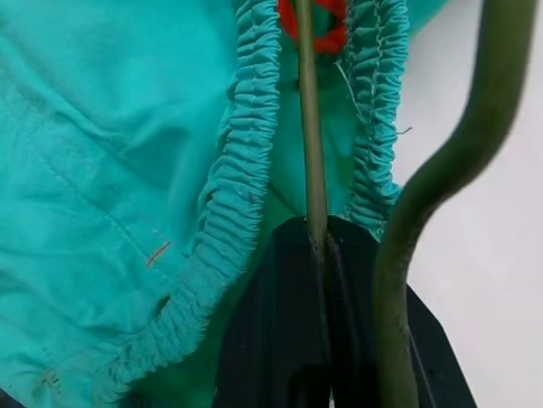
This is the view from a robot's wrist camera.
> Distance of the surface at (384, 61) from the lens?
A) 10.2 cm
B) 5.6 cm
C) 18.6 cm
A
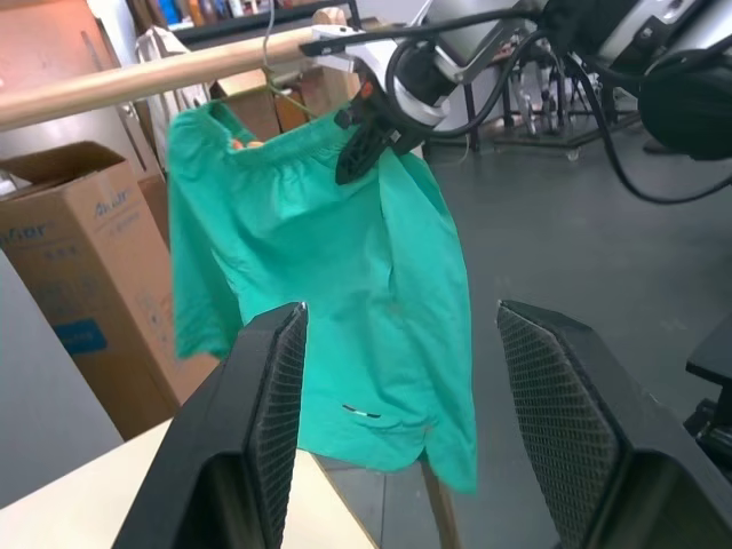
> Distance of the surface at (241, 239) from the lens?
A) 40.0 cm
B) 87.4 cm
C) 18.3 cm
A
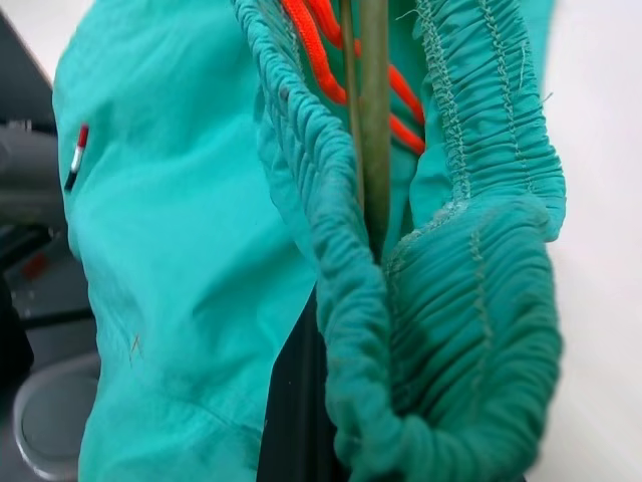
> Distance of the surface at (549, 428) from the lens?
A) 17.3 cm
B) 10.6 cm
A
